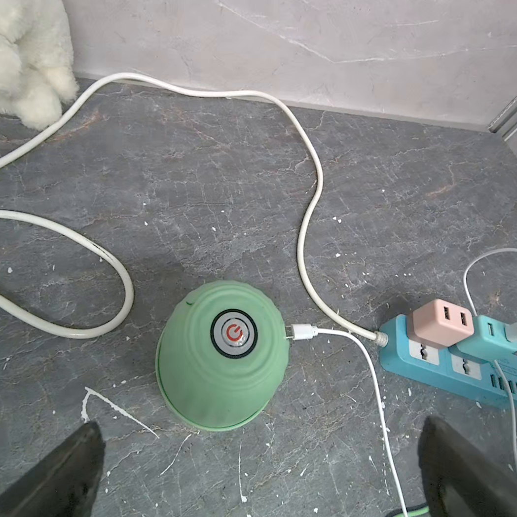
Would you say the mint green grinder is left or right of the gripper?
Left.
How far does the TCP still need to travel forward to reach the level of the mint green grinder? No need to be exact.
9 centimeters.
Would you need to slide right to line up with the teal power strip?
Yes.
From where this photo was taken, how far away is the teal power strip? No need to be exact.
33 centimeters.
